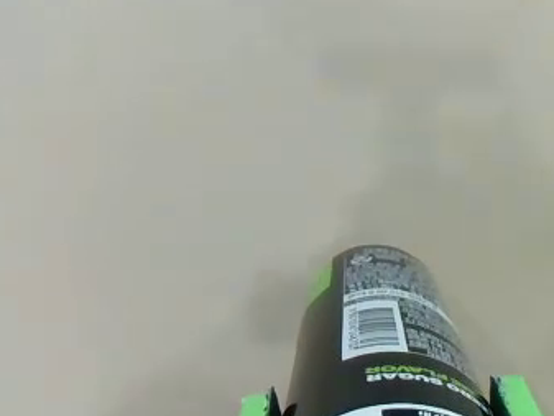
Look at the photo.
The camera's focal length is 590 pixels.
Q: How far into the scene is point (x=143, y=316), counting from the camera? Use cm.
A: 29.1cm.
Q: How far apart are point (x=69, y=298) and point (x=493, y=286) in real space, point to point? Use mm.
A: 214mm.
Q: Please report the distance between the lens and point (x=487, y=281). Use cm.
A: 26.7cm.
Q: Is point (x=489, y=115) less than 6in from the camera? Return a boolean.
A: False
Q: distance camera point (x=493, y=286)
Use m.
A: 0.267m.
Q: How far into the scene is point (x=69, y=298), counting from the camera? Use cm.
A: 29.6cm.
